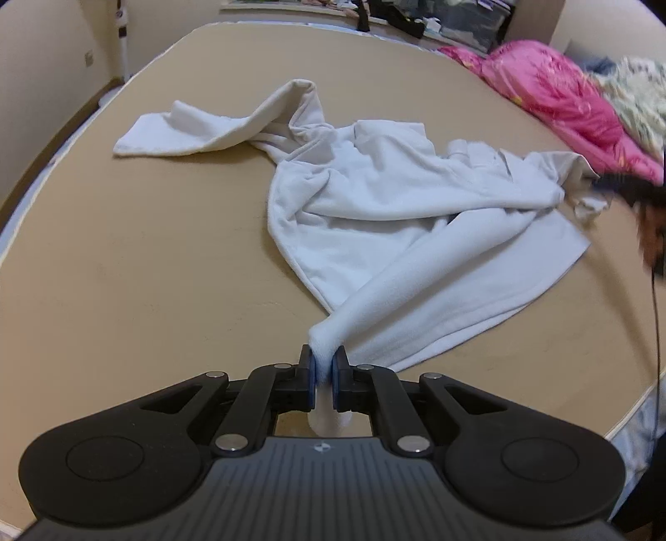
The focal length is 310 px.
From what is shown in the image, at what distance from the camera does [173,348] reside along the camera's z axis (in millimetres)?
188

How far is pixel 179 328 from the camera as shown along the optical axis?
0.647 ft

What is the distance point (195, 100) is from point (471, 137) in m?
0.491

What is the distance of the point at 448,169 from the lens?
312 millimetres

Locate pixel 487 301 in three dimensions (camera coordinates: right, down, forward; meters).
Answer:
(0.146, 0.021, 0.249)

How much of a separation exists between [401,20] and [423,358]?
207.5 centimetres

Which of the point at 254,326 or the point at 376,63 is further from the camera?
the point at 376,63

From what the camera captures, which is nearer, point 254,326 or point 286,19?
point 254,326

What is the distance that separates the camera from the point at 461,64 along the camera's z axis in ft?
3.710

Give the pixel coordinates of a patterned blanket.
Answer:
(641, 99)

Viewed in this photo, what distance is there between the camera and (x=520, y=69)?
848 millimetres

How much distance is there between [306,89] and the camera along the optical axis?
288 millimetres

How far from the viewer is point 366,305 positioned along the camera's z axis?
177 mm

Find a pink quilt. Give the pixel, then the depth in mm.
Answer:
[553, 87], 772 mm

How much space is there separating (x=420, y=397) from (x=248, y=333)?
0.462 ft

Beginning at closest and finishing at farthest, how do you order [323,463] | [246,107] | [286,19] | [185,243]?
[323,463], [185,243], [246,107], [286,19]

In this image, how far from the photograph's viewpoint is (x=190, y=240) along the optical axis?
0.243 m

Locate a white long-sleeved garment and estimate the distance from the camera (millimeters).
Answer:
(374, 199), 274 millimeters

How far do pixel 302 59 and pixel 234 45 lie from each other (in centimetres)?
22.9

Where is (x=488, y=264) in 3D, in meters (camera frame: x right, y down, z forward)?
(0.160, -0.012, 0.272)
